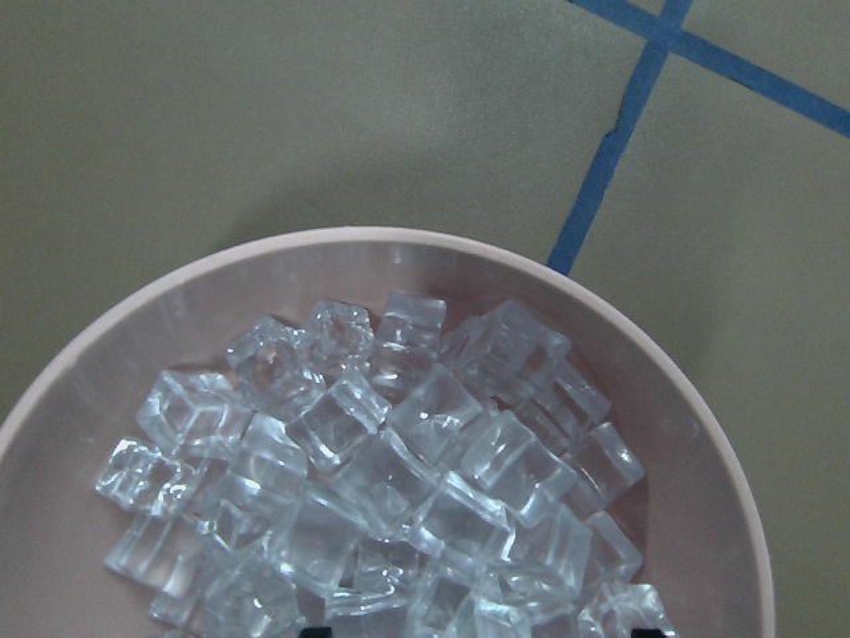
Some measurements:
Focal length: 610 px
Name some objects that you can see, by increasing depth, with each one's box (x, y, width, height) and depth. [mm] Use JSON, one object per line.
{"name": "pink plastic bowl", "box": [0, 227, 774, 411], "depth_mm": 170}
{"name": "clear plastic cube", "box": [409, 472, 105, 102], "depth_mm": 184}
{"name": "clear plastic cube", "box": [352, 538, 77, 59], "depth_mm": 184}
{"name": "clear plastic cube", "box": [461, 411, 115, 115], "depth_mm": 184}
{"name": "clear plastic cube", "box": [263, 485, 102, 113], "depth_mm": 185}
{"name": "clear plastic cube", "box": [444, 300, 127, 107], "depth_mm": 186}
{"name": "clear plastic cube", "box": [388, 364, 94, 100], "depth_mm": 186}
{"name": "clear plastic cube", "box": [331, 429, 107, 108], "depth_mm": 186}
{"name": "clear plastic cube", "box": [507, 504, 87, 98], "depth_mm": 186}
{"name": "clear plastic cube", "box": [205, 554, 100, 84], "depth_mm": 187}
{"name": "clear plastic cube", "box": [96, 437, 98, 80], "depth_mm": 189}
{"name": "clear plastic cube", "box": [135, 371, 116, 88], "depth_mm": 190}
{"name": "clear plastic cube", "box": [287, 371, 103, 101], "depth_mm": 190}
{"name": "clear plastic cube", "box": [578, 582, 99, 56], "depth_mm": 191}
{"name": "clear plastic cube", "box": [563, 423, 82, 93], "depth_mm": 192}
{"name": "clear plastic cube", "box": [105, 514, 96, 79], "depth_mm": 195}
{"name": "clear plastic cube", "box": [226, 316, 99, 107], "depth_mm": 197}
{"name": "clear plastic cube", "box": [584, 512, 59, 82], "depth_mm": 198}
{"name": "clear plastic cube", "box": [304, 299, 71, 78], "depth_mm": 198}

